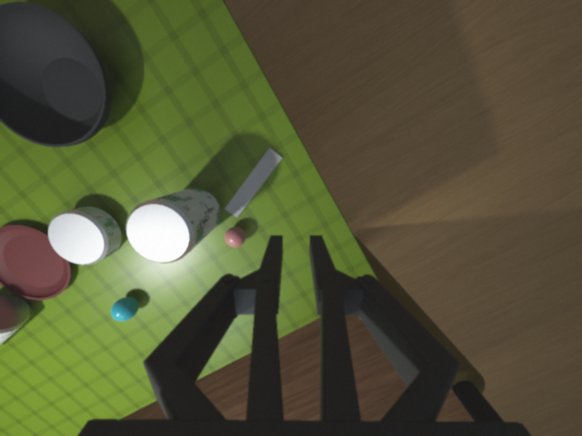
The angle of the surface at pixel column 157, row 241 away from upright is 90°.
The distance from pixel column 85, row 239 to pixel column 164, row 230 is 7.1in.
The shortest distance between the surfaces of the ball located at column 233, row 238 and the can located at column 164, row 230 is 0.7in.
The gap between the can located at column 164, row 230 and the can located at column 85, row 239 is 3.5in.
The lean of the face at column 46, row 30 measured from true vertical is 46°.
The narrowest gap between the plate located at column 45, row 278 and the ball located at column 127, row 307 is 3.2in.
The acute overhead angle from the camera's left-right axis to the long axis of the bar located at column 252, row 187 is 52°.
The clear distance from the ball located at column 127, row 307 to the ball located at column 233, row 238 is 7.6in.
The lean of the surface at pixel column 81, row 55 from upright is 58°.
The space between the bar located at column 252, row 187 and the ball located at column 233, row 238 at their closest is 0.6in.
